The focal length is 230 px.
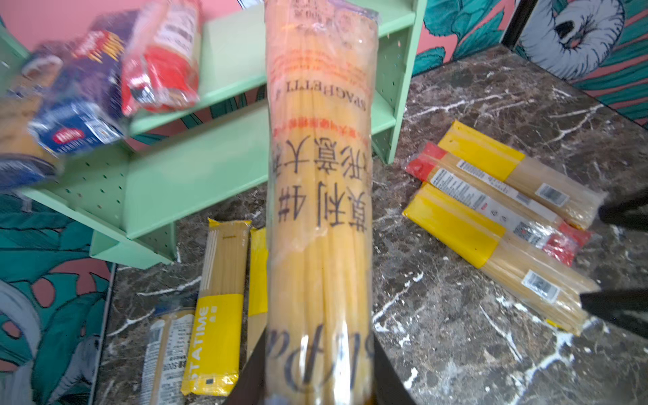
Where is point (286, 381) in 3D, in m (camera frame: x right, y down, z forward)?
(-0.009, 0.047, 0.061)

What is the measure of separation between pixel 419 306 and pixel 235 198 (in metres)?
0.422

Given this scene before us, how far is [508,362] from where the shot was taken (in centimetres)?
31.0

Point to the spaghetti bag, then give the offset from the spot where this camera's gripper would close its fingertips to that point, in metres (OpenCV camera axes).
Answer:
[319, 210], offset (0.001, -0.046, -0.018)

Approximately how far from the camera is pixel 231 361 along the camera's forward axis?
13.42 inches

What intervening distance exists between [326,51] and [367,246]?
3.14 inches

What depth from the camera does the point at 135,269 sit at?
1.543 ft

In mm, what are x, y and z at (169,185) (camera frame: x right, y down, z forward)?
(-261, -16, 400)

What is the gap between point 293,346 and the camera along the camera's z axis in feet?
0.210

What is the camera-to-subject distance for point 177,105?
0.722ft

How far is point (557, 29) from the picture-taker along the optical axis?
59.6cm

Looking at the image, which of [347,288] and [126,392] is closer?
[347,288]

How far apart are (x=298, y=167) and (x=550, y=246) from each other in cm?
46.9

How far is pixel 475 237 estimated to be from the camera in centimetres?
36.8

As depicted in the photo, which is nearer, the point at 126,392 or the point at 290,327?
the point at 290,327

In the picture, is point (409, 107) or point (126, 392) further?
point (409, 107)

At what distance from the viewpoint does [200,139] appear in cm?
45.0

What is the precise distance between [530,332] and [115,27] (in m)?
0.694
